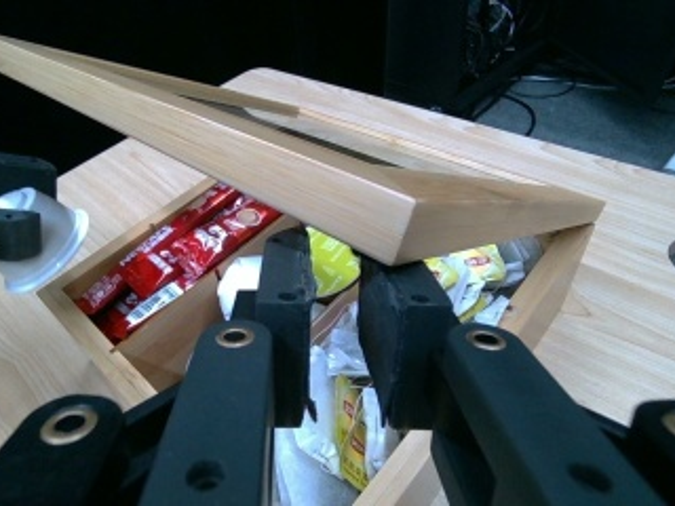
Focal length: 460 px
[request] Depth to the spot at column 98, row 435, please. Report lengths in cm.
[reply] The estimated depth of the spot at column 98, row 435 from the camera is 5.2 centimetres.
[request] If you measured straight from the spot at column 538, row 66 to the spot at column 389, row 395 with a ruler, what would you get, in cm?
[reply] The spot at column 538, row 66 and the spot at column 389, row 395 are 213.9 centimetres apart.
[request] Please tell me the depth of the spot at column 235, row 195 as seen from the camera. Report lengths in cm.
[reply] From the look of it, the spot at column 235, row 195 is 30.5 centimetres from the camera.
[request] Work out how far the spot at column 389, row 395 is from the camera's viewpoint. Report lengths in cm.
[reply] From where the picture was taken, the spot at column 389, row 395 is about 8.0 centimetres away.
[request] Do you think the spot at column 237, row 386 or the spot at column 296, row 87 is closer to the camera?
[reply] Of the spot at column 237, row 386 and the spot at column 296, row 87, the shallower in depth is the spot at column 237, row 386.
